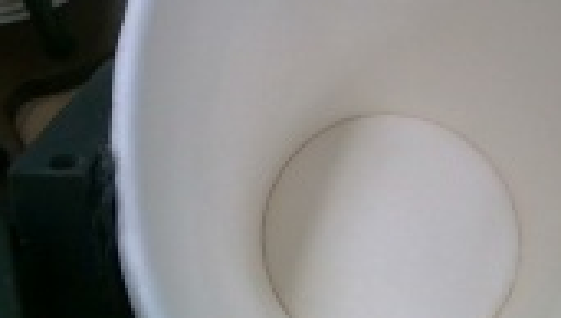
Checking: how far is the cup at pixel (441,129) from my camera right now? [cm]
Roughly 13.8 centimeters.

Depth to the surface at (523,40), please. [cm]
Roughly 9.8 centimeters.

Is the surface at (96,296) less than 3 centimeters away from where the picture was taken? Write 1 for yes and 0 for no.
0

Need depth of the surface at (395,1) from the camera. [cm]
Roughly 10.4 centimeters.

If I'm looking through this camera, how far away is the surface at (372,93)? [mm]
Roughly 132 millimeters.

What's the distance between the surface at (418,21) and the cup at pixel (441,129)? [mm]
Roughly 35 millimeters.

